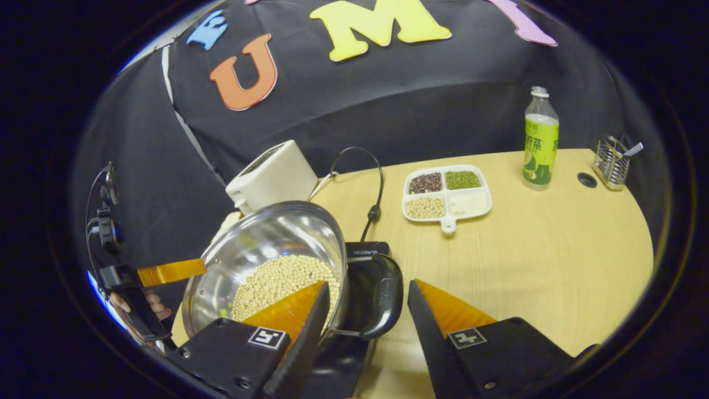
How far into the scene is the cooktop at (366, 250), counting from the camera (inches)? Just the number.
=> 9.4
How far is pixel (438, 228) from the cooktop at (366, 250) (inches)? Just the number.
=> 5.3
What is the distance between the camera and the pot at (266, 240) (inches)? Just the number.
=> 11.5
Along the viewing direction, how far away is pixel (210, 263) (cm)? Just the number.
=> 26.0
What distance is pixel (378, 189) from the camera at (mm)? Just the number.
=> 449
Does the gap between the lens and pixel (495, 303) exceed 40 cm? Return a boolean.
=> false
